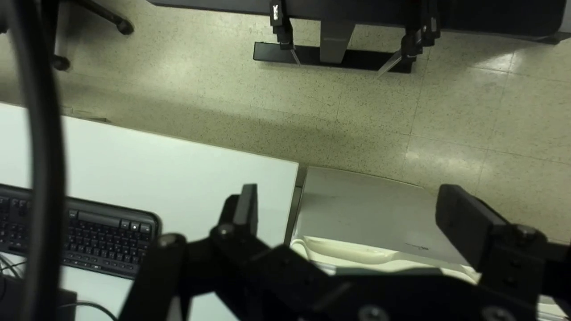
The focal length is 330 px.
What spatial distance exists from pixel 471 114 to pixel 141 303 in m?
1.53

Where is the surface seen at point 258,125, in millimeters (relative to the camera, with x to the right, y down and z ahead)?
(-127, -165, 1489)

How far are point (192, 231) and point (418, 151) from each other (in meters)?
1.03

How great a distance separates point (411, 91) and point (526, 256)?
1.40m

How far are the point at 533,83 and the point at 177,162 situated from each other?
1401mm

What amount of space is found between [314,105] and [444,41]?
0.59 metres

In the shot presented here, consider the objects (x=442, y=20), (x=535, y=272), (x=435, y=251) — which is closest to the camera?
(x=535, y=272)

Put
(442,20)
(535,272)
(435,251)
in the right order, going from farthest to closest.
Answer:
(435,251) > (442,20) > (535,272)

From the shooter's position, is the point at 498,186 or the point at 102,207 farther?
the point at 498,186

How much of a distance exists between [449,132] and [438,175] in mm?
188

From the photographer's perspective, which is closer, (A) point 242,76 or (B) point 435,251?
(B) point 435,251

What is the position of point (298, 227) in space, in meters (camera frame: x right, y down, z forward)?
(0.024, 0.132, 0.665)

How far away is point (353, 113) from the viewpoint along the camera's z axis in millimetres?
1426

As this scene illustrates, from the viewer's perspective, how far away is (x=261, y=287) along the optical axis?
0.09 meters

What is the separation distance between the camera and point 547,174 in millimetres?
1351

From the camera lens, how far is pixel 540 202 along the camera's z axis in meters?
1.36

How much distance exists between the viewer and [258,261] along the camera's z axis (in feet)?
0.30

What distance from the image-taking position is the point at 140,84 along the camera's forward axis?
60.50 inches

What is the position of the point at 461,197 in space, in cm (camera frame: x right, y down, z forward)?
(7.7, 1.5, 14.4)

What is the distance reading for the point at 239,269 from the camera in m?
0.10

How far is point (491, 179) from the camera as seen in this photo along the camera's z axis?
1.38 m

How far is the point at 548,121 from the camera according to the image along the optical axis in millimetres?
1330

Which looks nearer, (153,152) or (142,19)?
(153,152)
